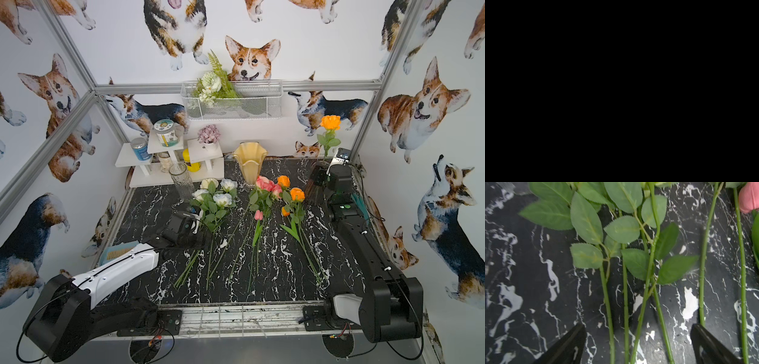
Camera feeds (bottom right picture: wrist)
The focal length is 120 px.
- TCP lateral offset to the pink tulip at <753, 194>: 169 millimetres to the right.
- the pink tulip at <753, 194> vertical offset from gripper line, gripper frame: 94 millimetres up.
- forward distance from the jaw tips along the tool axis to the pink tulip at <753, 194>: 137 millimetres.
